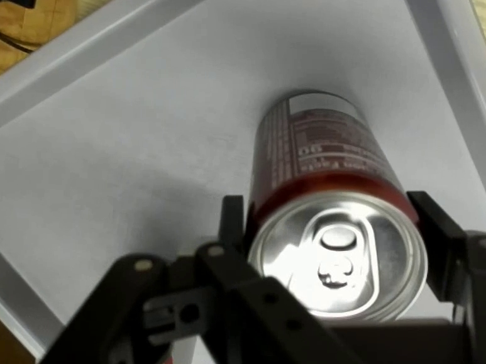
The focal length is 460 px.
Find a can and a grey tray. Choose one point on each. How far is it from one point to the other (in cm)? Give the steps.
Can: pixel (335, 241), depth ≈ 14.4 cm
Grey tray: pixel (73, 170), depth ≈ 25.4 cm
Offset in the image plane ≈ 12.4 cm
Depth offset = 25.4 - 14.4 = 11.0 cm
Straight-line distance = √(offset in the image plane² + depth offset²) = √(12.4² + 11.0²) = 16.6 cm
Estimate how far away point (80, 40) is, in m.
0.209
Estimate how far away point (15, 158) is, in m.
0.254
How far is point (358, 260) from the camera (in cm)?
14.3
